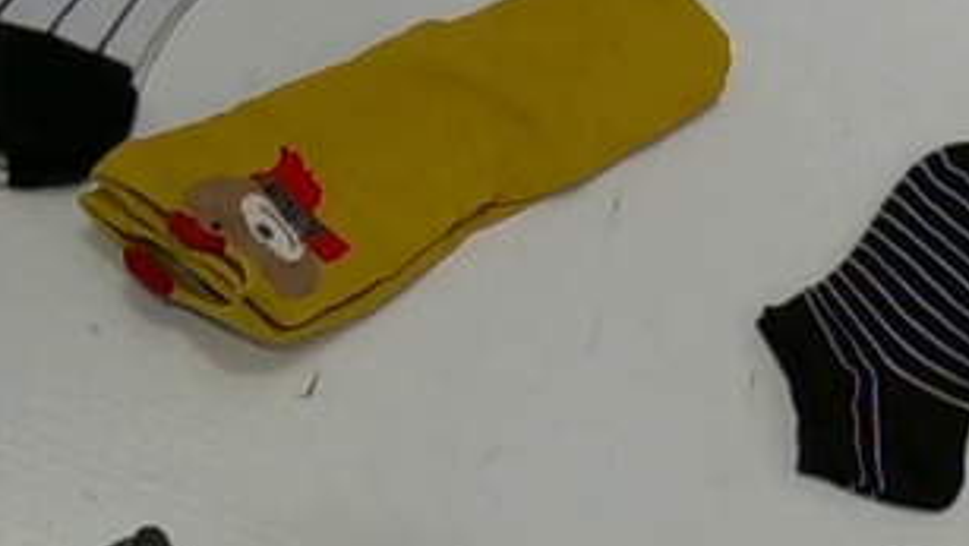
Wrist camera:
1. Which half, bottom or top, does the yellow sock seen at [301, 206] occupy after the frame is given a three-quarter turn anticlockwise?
top
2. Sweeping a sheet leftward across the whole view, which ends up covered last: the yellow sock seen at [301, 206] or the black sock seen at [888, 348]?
the yellow sock
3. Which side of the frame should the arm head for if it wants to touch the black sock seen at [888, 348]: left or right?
right
